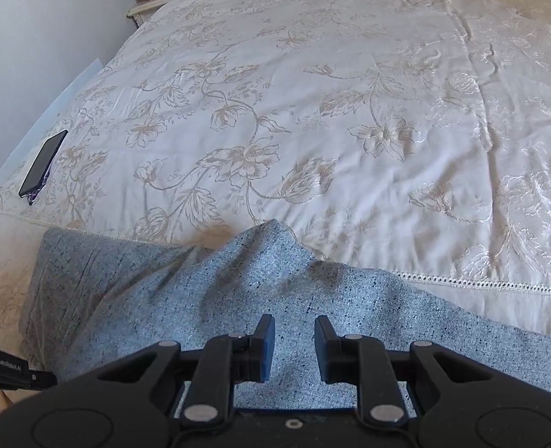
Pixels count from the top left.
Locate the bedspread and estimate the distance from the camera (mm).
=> (x=329, y=114), 365 mm
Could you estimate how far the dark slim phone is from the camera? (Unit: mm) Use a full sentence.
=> The depth of the dark slim phone is 505 mm.
